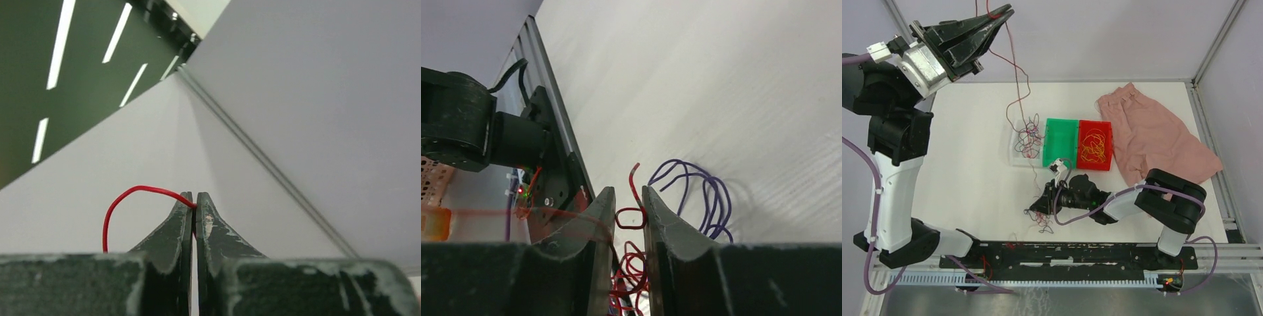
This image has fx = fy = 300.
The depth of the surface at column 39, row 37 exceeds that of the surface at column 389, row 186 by 1.01 m.
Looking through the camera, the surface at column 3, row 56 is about 1.73 m away.
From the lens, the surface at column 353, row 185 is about 0.92 m away.
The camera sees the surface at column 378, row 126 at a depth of 0.78 m.
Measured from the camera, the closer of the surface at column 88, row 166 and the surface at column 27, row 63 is the surface at column 88, row 166.
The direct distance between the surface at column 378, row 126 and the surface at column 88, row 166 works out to 0.74 m.
